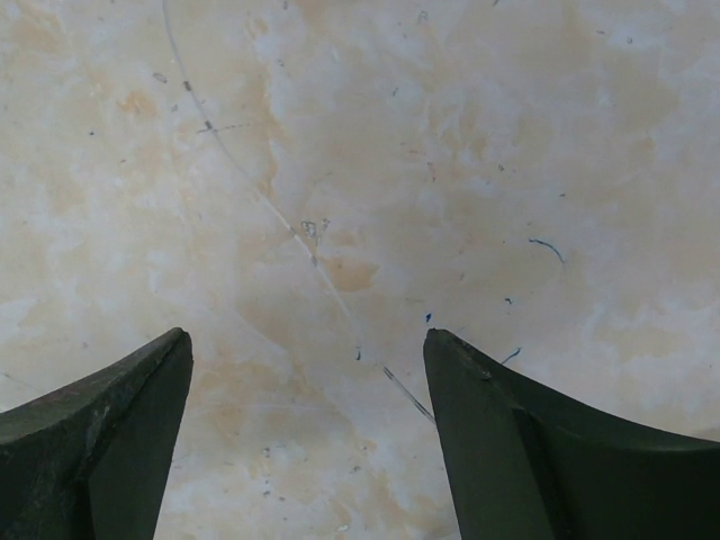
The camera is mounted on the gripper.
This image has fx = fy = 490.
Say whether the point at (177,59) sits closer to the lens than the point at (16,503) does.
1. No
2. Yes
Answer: 1. No
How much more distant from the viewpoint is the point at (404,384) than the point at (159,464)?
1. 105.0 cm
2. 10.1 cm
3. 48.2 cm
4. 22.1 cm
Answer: 2. 10.1 cm
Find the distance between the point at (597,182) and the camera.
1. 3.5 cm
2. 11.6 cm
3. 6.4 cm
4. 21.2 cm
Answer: 4. 21.2 cm
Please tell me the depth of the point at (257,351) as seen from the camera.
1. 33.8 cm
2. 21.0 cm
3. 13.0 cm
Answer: 2. 21.0 cm
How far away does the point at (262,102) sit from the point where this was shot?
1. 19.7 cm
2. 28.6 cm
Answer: 1. 19.7 cm
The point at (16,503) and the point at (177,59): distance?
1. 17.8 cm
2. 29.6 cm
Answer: 1. 17.8 cm
